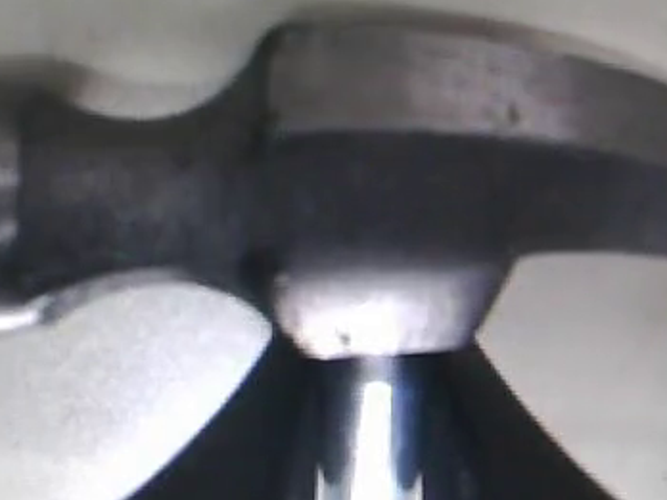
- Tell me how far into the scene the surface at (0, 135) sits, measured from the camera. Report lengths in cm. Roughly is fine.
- 10 centimeters
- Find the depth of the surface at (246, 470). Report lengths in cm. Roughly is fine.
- 8 centimeters
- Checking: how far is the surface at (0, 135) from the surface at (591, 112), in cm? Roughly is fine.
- 6 centimeters
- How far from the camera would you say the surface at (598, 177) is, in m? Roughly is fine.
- 0.10 meters
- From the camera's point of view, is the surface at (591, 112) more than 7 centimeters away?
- yes
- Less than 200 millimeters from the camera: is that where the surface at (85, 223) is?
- yes
